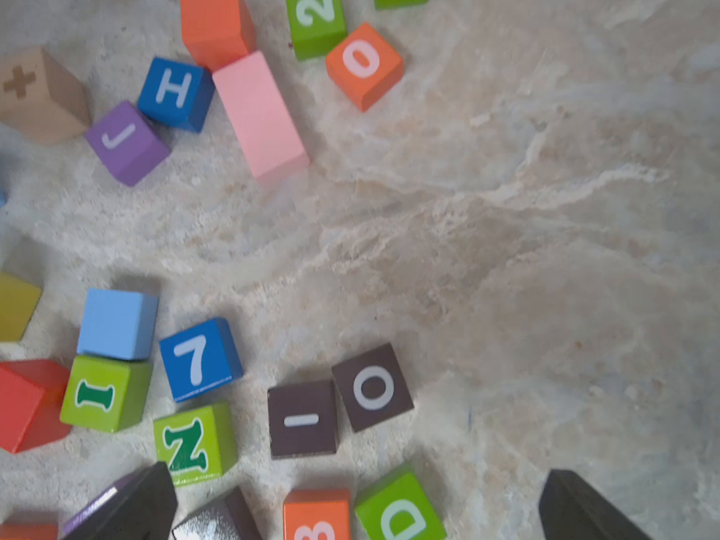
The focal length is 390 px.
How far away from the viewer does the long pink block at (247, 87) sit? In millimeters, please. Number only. 206
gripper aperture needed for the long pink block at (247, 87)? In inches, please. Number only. 1.2
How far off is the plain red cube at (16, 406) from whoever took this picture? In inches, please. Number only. 6.8
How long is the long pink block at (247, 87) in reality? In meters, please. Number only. 0.065
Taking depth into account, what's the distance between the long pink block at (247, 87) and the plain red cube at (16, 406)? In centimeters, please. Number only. 17.8
